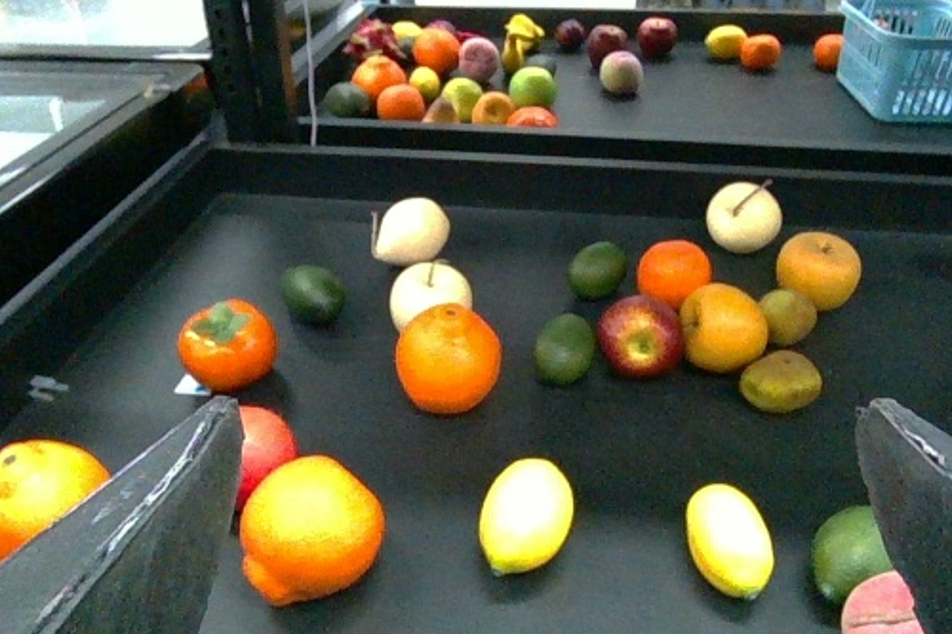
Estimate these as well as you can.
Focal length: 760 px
- Determine whether the persimmon seen at (227, 343) is wider than 10 cm. Return JSON.
- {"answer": false}
- Let me know the depth of the blue basket seen at (920, 48). I need it in centimeters. Return JSON.
- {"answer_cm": 146.0}
- From the persimmon seen at (227, 343), how far is the black shelf tray seen at (634, 629) in centimeters? Return JSON.
- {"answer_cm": 43.0}
